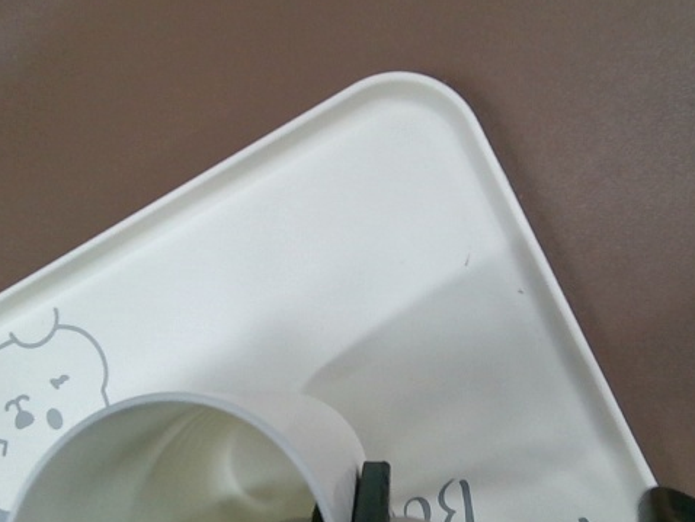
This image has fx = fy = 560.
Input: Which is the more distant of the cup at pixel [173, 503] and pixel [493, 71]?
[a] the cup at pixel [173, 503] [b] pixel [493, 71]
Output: b
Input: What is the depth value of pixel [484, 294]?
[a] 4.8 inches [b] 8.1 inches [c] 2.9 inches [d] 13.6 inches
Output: b
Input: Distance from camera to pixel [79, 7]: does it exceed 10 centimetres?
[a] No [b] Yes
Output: b
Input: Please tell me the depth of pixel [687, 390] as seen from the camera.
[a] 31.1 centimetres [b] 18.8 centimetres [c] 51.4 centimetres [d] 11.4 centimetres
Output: b
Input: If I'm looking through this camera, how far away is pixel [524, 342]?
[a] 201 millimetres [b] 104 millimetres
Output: a
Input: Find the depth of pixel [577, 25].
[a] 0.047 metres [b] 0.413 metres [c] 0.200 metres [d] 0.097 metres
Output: c
